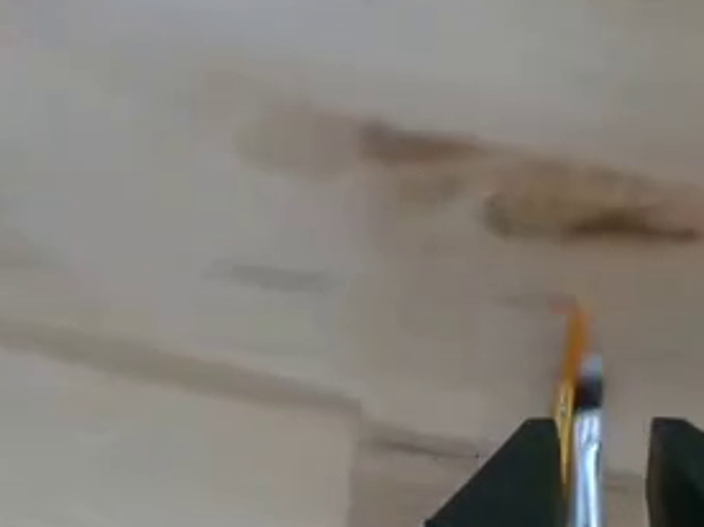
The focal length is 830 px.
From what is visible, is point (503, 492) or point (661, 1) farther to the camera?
point (661, 1)

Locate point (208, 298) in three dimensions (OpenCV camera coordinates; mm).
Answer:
(-22, 6, 139)

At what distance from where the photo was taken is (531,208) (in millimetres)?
116

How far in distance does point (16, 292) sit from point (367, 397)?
2.43 inches

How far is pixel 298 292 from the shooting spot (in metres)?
0.133

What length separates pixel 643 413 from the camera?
0.387 feet

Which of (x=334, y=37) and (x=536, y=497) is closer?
(x=536, y=497)

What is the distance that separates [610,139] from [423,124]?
0.087ft

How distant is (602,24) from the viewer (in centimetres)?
10.6

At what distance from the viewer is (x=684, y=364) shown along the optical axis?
0.114m

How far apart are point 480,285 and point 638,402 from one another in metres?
0.030

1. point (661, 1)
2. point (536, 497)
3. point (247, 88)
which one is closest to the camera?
point (536, 497)

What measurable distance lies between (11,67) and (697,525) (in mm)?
119

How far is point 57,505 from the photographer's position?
163 mm

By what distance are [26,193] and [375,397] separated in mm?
64

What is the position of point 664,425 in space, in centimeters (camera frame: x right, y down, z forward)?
(3.7, 2.0, 9.5)

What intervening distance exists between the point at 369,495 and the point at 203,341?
37 mm

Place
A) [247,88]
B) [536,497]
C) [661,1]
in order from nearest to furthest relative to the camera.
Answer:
[536,497], [661,1], [247,88]

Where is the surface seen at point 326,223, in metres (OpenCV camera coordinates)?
(-0.003, -0.006, 0.128)

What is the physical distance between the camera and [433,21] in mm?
114

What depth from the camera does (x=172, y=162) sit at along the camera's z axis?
13.5cm

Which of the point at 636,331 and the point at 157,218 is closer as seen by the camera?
the point at 636,331

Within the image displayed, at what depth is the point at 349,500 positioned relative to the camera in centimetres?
14.0
